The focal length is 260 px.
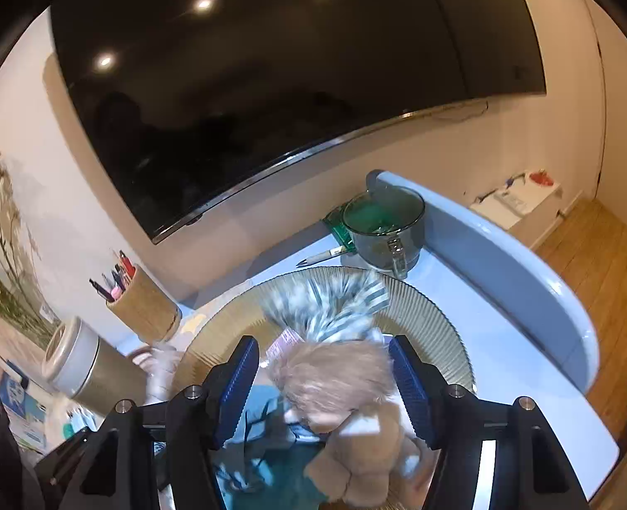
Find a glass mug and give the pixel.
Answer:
(386, 229)

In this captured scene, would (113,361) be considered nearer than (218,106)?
Yes

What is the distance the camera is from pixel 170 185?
0.849ft

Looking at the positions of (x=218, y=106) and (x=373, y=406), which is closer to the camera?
(x=373, y=406)

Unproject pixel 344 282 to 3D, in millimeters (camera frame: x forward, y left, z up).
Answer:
(267, -33, -29)

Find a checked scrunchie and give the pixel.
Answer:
(332,304)

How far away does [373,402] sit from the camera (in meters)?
0.140

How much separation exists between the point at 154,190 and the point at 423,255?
1.167 feet

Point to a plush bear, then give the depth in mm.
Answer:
(361, 450), 122 mm

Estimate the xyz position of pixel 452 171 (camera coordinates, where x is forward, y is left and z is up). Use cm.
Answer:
(53.8, -33.7, 21.0)

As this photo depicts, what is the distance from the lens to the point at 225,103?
0.776 feet

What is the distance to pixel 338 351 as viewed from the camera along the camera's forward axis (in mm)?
156

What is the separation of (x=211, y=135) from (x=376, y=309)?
26.1cm

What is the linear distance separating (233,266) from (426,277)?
1.087 ft

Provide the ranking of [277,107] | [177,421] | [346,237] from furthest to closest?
[346,237]
[277,107]
[177,421]

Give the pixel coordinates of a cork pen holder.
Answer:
(144,308)

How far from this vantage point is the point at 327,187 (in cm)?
45.1

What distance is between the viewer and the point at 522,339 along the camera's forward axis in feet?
0.639

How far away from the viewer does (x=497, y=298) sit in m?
0.234

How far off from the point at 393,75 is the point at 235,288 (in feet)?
1.331

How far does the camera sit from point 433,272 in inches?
12.04

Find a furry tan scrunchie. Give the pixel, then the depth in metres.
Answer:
(332, 375), 0.146 metres
